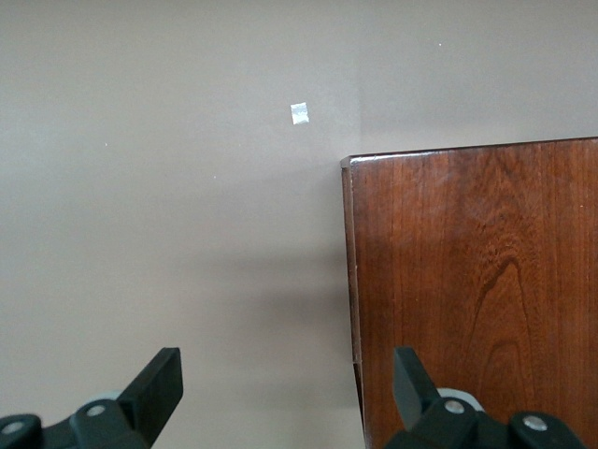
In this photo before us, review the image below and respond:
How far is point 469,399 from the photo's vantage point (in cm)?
16.9

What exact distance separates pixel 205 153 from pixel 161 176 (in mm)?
81

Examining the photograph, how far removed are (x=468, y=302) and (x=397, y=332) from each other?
79 mm

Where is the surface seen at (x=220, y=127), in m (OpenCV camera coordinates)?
(-0.128, -0.157, 0.563)

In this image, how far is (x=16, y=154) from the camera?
58.7 centimetres

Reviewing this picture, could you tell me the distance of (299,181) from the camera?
570 millimetres

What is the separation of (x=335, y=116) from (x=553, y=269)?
349mm

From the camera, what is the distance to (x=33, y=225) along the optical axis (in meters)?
0.60

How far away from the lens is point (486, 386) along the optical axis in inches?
15.22

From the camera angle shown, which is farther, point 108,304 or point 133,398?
point 108,304

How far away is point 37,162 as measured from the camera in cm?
58.7

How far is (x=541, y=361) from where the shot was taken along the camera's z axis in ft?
1.25

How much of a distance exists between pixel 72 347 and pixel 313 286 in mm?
443

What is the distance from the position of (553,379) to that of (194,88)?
599 mm

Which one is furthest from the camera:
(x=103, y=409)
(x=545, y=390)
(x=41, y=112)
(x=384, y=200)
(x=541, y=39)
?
(x=41, y=112)

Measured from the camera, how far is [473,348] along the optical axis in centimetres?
38.0

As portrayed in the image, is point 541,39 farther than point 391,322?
Yes

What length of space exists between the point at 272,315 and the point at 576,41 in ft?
2.01

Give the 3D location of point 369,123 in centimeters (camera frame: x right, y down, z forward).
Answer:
(10.3, -16.1, 55.1)

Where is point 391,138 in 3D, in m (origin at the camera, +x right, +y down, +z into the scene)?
(0.138, -0.137, 0.553)

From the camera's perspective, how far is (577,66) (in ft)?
1.72

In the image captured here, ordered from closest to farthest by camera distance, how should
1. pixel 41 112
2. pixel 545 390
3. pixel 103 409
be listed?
pixel 103 409 < pixel 545 390 < pixel 41 112

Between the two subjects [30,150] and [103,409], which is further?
[30,150]
